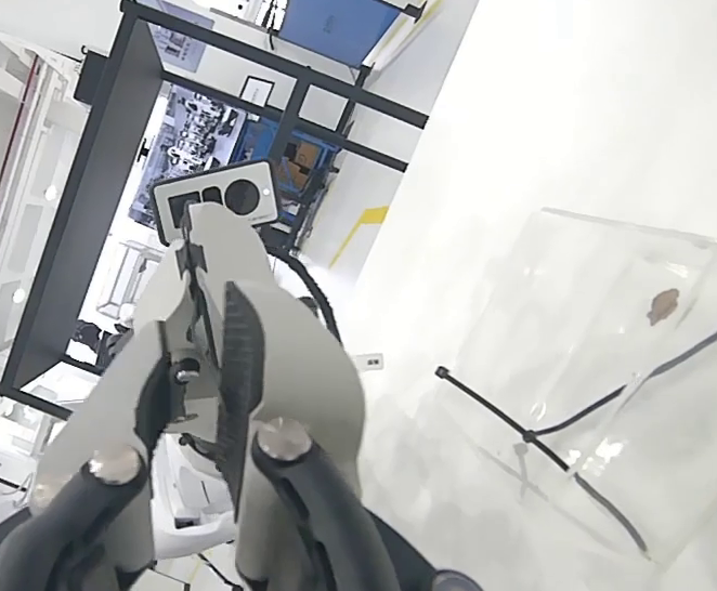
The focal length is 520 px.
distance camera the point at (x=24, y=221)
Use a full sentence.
The range from the camera to the point at (x=24, y=221) is 392.9 cm.
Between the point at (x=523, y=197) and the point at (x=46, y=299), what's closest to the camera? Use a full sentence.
Between the point at (x=523, y=197) and the point at (x=46, y=299), the one more in the foreground is the point at (x=523, y=197).
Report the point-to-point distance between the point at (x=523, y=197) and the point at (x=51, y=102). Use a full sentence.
The point at (x=51, y=102) lies at a distance from the point at (x=523, y=197) of about 414.5 cm.
